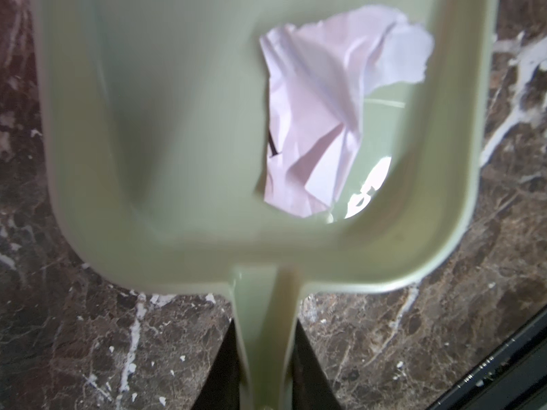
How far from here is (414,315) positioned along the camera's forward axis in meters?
0.16

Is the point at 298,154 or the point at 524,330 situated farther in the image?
the point at 524,330

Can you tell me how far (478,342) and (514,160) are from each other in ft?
0.38

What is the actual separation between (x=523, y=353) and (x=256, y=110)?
231mm

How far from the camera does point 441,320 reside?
15.9cm

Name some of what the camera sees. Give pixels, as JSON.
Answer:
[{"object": "dustpan", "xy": [156, 160]}]

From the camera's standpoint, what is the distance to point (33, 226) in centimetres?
14.5

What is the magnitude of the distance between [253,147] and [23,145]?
0.15 m

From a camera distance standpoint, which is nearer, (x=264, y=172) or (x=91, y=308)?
(x=264, y=172)

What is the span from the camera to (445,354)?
0.548ft

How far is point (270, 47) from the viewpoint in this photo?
0.254 feet

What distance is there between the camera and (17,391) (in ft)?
0.61

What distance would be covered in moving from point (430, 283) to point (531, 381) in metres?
0.11

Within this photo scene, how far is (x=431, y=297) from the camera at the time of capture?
155 mm

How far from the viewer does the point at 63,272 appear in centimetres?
15.4

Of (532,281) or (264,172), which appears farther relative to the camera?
(532,281)

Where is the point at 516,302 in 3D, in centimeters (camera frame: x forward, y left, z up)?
(15.5, -15.5, -5.8)

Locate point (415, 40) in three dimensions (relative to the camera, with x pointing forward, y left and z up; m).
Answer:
(0.076, -0.047, 0.051)
